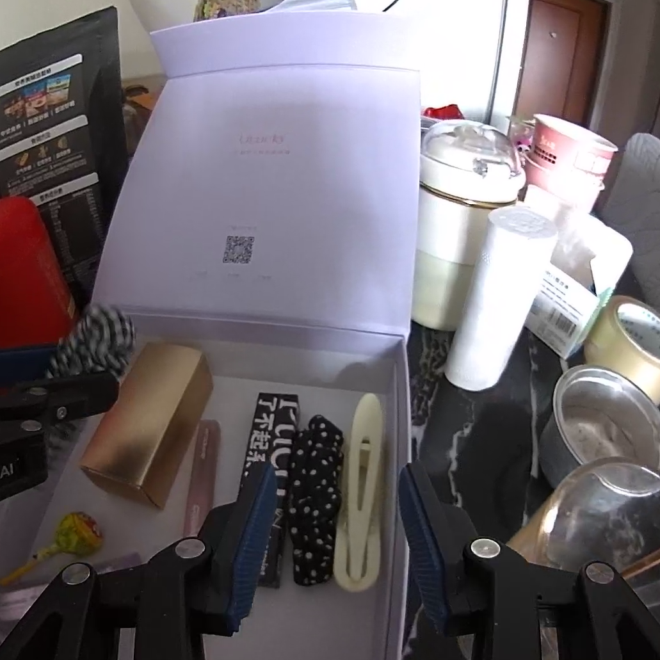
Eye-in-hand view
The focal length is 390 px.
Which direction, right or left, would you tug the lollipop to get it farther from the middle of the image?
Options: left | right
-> left
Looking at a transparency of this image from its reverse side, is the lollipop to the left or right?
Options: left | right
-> right
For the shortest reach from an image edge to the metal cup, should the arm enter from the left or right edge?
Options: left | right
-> right
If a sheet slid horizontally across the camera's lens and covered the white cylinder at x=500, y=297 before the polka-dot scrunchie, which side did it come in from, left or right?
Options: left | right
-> right
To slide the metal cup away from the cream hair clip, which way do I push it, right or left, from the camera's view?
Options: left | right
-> right
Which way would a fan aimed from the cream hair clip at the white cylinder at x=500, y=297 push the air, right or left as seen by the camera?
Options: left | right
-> right
